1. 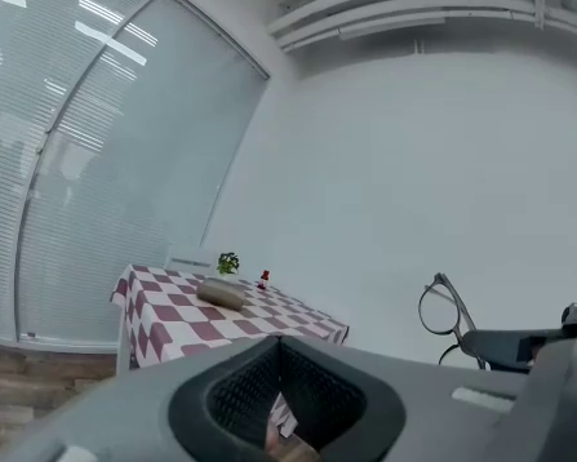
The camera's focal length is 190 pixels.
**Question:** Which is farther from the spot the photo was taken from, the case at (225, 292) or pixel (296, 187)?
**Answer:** pixel (296, 187)

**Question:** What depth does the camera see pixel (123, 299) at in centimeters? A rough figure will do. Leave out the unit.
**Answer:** 57

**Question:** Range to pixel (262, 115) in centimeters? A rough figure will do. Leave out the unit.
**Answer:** 147

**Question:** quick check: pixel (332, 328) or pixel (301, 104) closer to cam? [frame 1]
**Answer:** pixel (332, 328)

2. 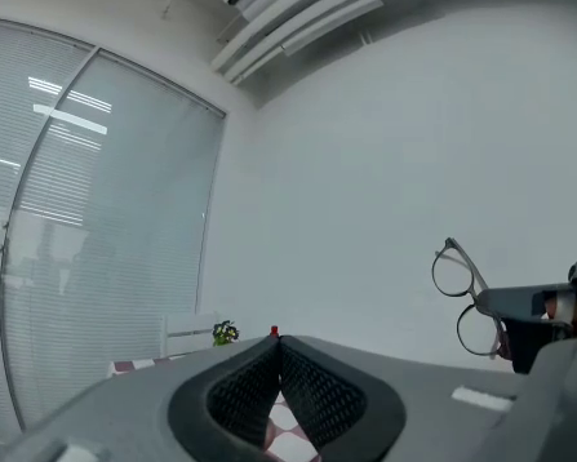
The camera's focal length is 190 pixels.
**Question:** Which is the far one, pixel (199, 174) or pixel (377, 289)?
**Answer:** pixel (199, 174)

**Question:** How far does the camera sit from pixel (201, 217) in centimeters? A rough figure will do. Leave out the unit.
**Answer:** 121

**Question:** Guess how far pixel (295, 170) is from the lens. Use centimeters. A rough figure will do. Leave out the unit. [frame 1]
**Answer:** 135

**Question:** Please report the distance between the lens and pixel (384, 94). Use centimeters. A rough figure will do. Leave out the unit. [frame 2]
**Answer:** 92

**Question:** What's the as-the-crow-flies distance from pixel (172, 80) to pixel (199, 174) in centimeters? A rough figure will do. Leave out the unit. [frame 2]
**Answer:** 73

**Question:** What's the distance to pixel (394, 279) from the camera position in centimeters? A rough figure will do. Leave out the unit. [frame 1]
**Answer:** 82

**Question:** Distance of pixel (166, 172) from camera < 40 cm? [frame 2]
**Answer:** No

